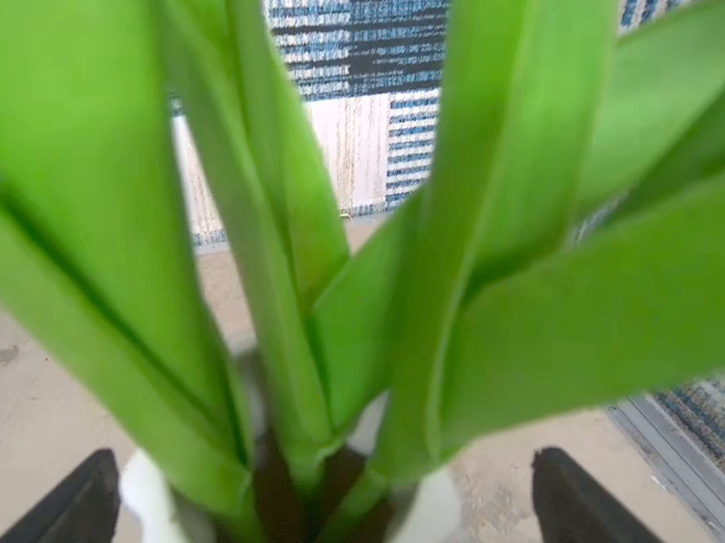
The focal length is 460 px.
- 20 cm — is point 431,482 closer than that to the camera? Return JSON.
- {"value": true}
